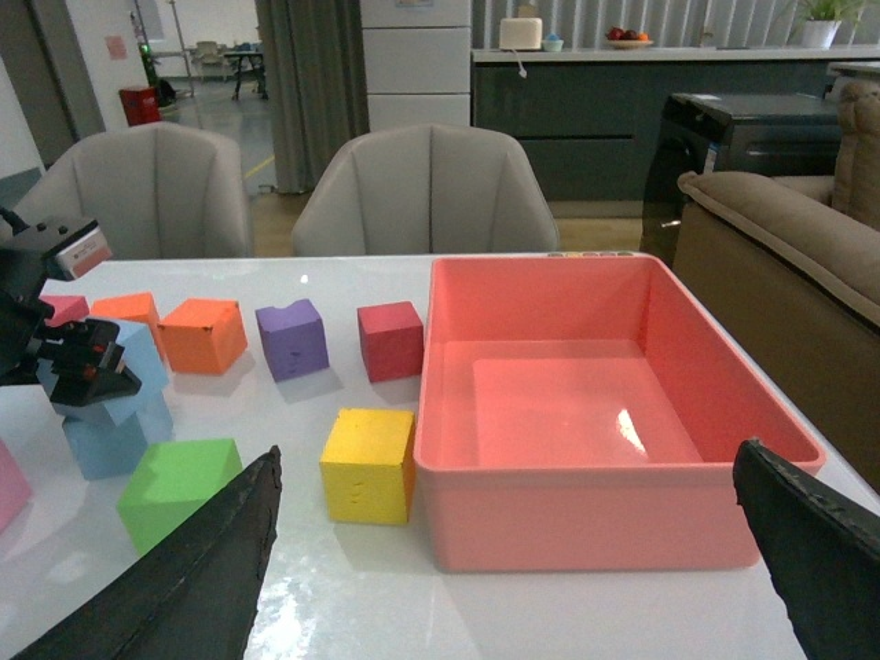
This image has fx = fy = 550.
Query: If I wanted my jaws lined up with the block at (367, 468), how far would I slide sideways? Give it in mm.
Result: left by 59 millimeters
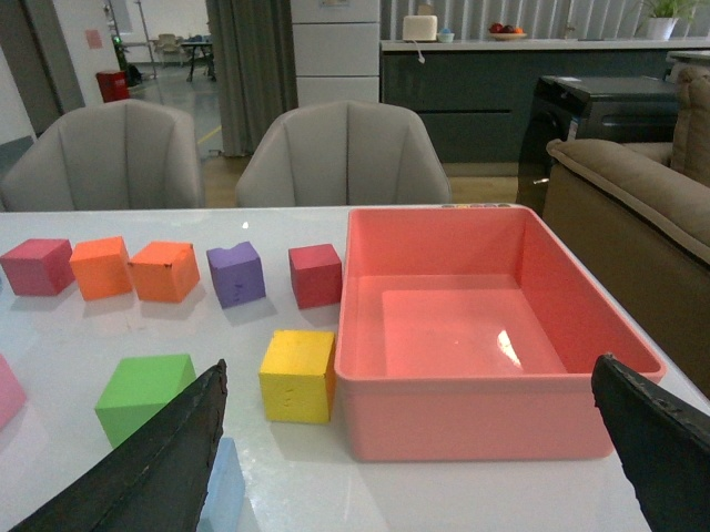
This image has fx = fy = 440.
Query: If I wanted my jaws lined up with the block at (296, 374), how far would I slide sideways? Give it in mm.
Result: left by 59 millimeters
